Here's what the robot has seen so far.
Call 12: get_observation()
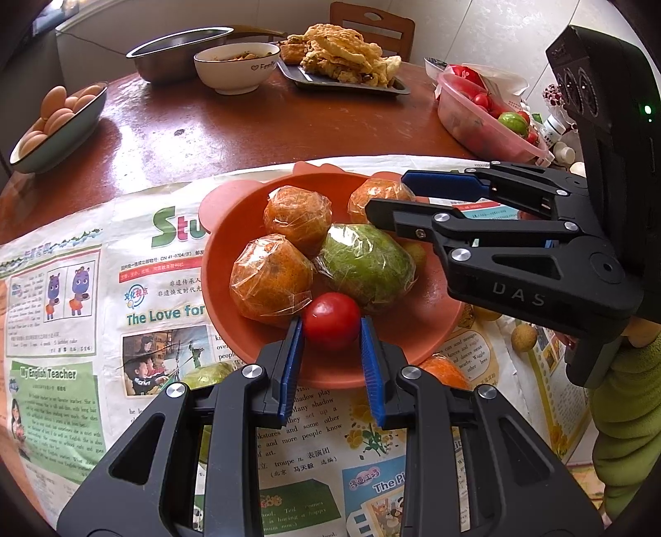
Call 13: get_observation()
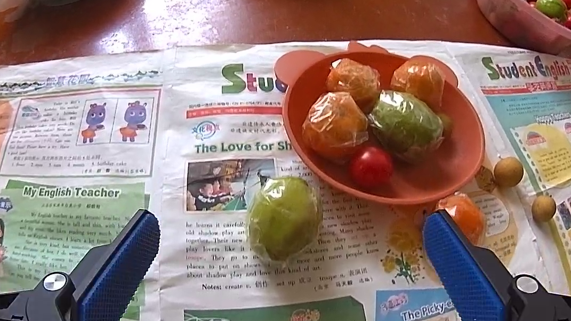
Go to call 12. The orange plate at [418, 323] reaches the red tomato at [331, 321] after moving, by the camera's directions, 5.4 centimeters left, 1.1 centimeters up and 3.7 centimeters back.
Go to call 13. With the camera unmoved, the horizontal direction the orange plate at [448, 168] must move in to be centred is left.
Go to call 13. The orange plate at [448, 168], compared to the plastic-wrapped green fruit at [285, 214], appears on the right side in the image.
